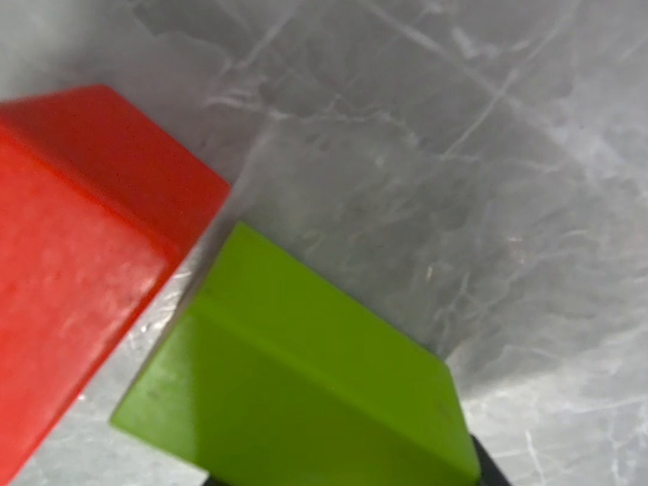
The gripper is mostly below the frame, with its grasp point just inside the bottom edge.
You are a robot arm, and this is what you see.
The distance from the fingertips to the green wooden brick seen at (283, 391) is 4.0 cm.
